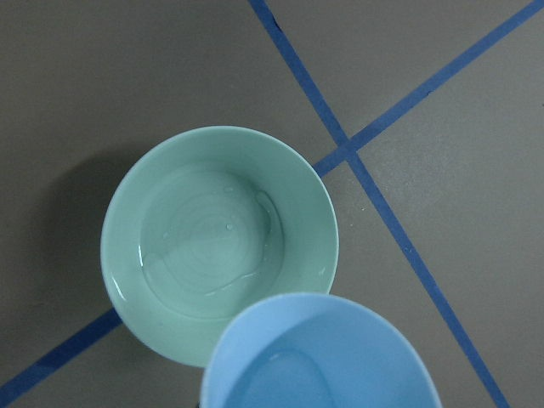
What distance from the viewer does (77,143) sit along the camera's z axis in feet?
0.711

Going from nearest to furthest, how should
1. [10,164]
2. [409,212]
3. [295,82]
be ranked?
[10,164], [295,82], [409,212]

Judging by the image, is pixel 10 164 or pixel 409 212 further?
pixel 409 212

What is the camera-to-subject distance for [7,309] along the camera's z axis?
0.665 ft

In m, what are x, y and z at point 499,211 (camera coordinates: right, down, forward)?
(0.183, 0.007, 0.315)

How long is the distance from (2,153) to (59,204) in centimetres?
3.8

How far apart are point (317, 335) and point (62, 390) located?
0.148 m

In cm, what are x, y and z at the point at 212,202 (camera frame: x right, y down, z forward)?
(-3.6, 0.0, 23.6)

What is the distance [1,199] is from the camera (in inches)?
8.01

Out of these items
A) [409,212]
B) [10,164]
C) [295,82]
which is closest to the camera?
[10,164]

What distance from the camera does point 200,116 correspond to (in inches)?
9.43

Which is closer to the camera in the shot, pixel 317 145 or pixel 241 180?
pixel 241 180

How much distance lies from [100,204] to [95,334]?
72 millimetres

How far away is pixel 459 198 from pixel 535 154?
0.092m

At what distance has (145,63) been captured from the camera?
0.755 feet

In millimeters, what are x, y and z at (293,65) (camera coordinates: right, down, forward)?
(14, -91, 261)

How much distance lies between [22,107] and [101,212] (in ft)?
0.226

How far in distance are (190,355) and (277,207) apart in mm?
98

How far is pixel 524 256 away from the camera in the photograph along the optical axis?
0.322m

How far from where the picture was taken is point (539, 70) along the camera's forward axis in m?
0.336

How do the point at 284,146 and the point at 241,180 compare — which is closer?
the point at 284,146

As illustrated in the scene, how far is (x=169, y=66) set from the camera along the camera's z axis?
0.769 feet

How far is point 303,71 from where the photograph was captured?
0.865ft
